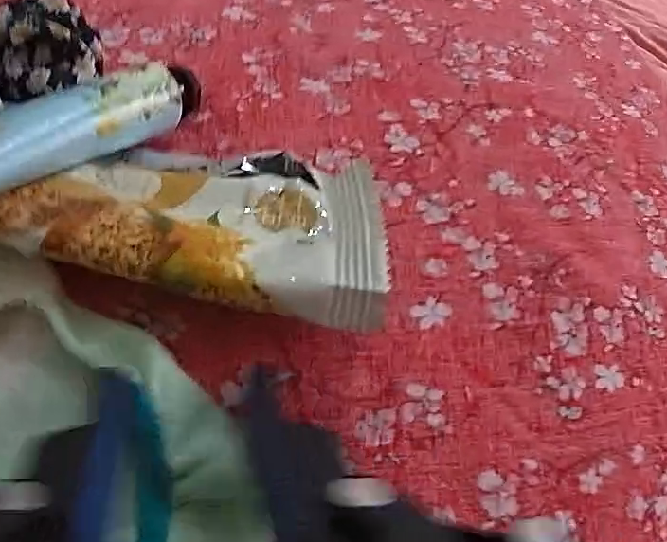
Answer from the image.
Compute the depth of the blue-white tube in camera coordinates. Don't guess: give 'NOT_FOUND' if it isn't shown.
~0.127 metres
Give the pixel coordinates of the snack wrapper. Don't guess: give 'NOT_FOUND' if it isn't shown.
column 191, row 239
Are the camera and the point at column 429, row 79 separated by more than 0.1 metres?
yes
